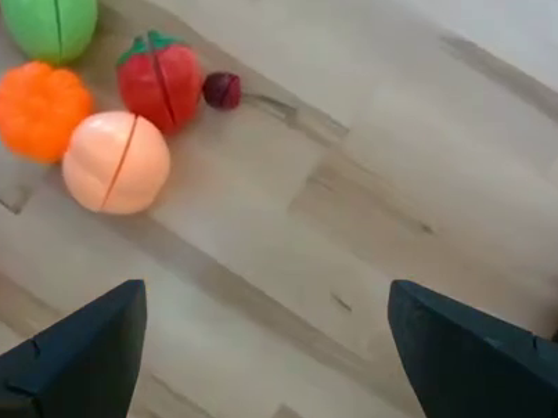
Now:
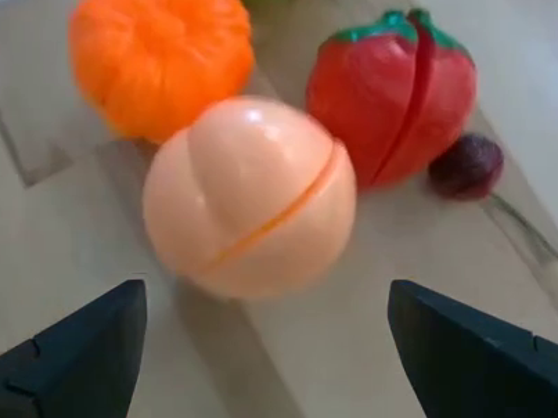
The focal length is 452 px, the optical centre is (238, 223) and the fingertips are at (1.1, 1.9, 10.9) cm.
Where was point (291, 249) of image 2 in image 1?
[136, 175]
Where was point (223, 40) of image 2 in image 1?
[67, 95]
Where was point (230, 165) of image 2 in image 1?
[92, 153]
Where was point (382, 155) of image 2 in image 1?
[166, 110]
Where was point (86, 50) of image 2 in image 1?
[7, 134]
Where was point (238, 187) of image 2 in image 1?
[99, 161]
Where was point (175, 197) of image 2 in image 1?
[77, 180]
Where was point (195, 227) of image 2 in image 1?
[92, 187]
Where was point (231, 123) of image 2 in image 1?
[85, 133]
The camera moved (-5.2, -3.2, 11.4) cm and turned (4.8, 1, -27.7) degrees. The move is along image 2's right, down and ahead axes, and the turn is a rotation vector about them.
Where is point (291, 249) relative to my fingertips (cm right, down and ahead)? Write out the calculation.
Same point in image 1: (136, 175)
Lens distortion: small
With the camera's turn undone = (136, 175) rotated by (-4.8, -1, 27.7) degrees = (154, 168)
Shift in x = 154 - 291 = -137 px
Pixels from centre = 154 - 238 = -84 px
Depth = (focal length * move right - pixels from centre * move ahead) / shift = (452 * (-5.2) - (-84) * 11.4) / (-137) = (-2350.4 - (-957.6)) / (-137) = -1392.8 / (-137) = 10.2 cm
Right of the camera = (x - centre x) * depth / focal length = (291 - 238) * 10.2 / 452 = 1.2 cm
Down from the camera = (y - centre y) * depth / focal length = (249 - 223) * 10.2 / 452 = 0.6 cm
Offset = (right, down, depth) - fingertips = (1.2, 0.6, 10.2) - (1.1, 1.9, 10.9) = (0.1, -1.3, -0.7) cm
If I closed now, would that point be between the fingertips? maybe
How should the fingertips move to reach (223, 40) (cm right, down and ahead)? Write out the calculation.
Same point in image 1: (67, 95)
Lens distortion: small
With the camera's turn undone = (67, 95) rotated by (-4.8, -1, 27.7) degrees = (132, 68)
Shift in x = 132 - 223 = -91 px
Pixels from centre = 132 - 238 = -106 px
Depth = (focal length * move right - pixels from centre * move ahead) / shift = (452 * (-5.2) - (-106) * 11.4) / (-91) = (-2350.4 - (-1208.4)) / (-91) = -1142 / (-91) = 12.5 cm
Right of the camera = (x - centre x) * depth / focal length = (223 - 238) * 12.5 / 452 = -0.4 cm
Down from the camera = (y - centre y) * depth / focal length = (40 - 223) * 12.5 / 452 = -5.1 cm
Offset = (right, down, depth) - fingertips = (-0.4, -5.1, 12.5) - (1.1, 1.9, 10.9) = (-1.5, -7.0, 1.6) cm
If I closed now, would that point be between the fingertips? no
